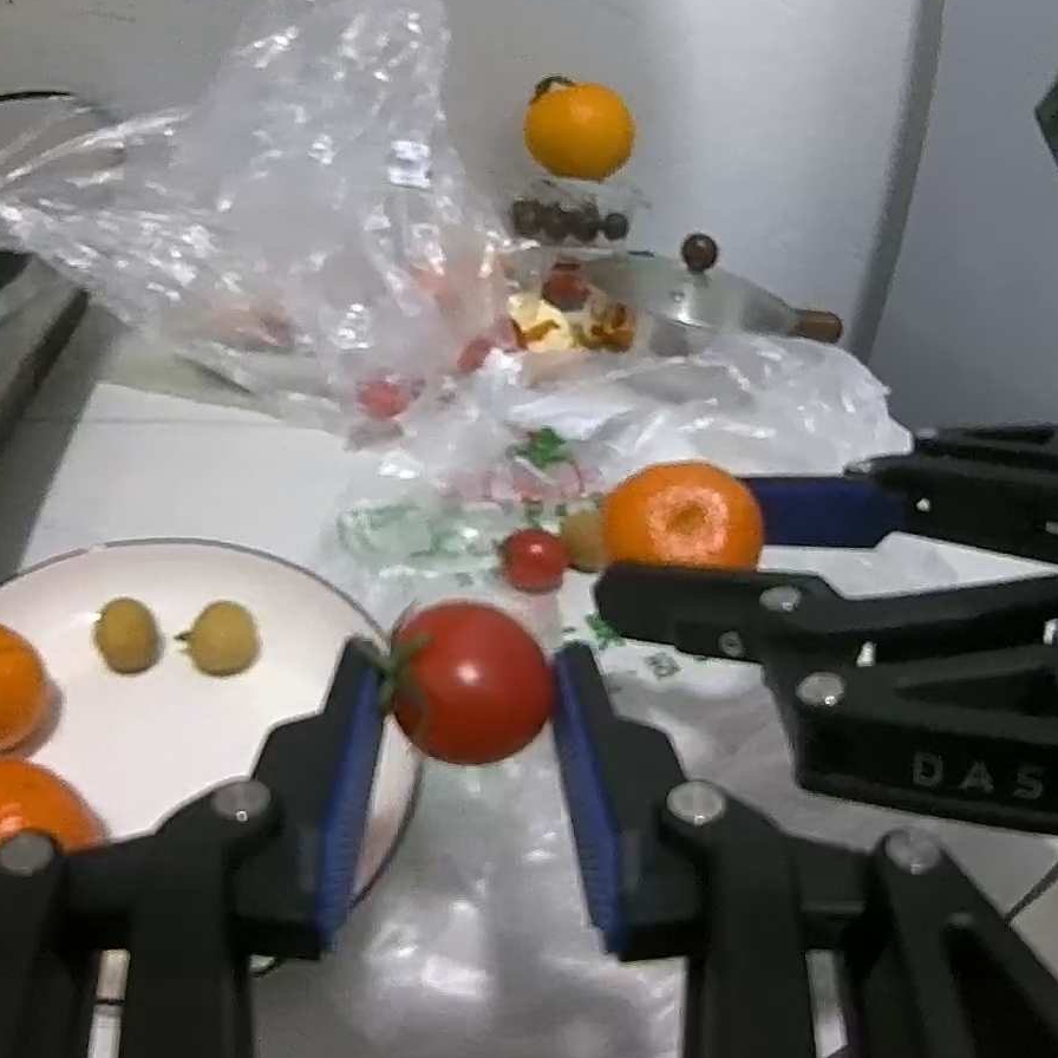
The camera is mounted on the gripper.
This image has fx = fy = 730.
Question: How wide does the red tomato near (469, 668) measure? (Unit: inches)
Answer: 1.0 inches

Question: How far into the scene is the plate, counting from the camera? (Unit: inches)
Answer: 8.5 inches

